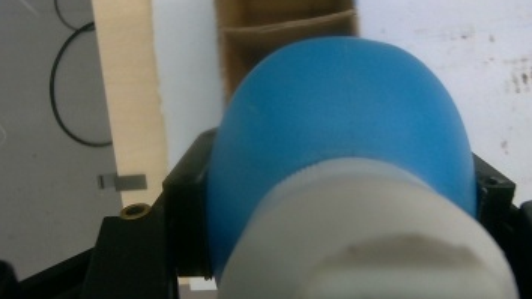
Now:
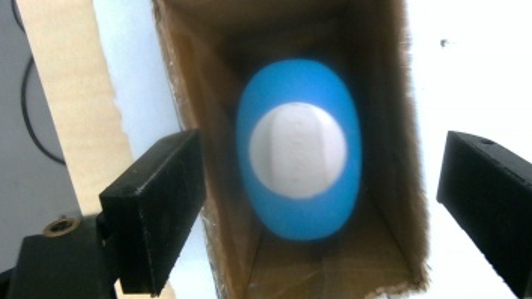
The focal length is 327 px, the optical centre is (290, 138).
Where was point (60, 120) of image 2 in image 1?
[112, 100]
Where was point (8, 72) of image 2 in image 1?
[42, 55]
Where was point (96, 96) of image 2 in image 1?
[143, 84]
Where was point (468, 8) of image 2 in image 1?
[428, 49]
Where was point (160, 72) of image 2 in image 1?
[195, 71]
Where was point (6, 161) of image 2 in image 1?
[29, 135]
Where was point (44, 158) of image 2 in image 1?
[63, 136]
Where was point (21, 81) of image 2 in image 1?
[53, 64]
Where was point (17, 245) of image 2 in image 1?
[27, 213]
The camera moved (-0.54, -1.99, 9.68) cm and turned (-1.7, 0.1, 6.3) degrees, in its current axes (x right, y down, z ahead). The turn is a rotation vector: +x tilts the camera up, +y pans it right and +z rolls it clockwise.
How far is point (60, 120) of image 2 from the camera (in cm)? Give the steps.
Same point in image 1: (112, 100)
Lens distortion: small
Corrected for the turn = (112, 100) rotated by (1.7, -0.1, -6.3) degrees = (107, 110)
Disparity in x = 107 - 60 = 47 px
Pixels from centre = 107 - 290 = -183 px
Depth = (focal length · move right - pixels from centre · move ahead) / disparity = (327 · (-0.54) - (-183) · 9.68) / 47 = (-176.58 - (-1771.44)) / 47 = 1594.86 / 47 = 33.9 cm
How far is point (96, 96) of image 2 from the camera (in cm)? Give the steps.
Same point in image 1: (143, 84)
Lens distortion: small
Corrected for the turn = (143, 84) rotated by (1.7, -0.1, -6.3) degrees = (136, 91)
Disparity in x = 136 - 96 = 40 px
Pixels from centre = 136 - 290 = -154 px
Depth = (focal length · move right - pixels from centre · move ahead) / disparity = (327 · (-0.54) - (-154) · 9.68) / 40 = (-176.58 - (-1490.72)) / 40 = 1314.14 / 40 = 32.9 cm
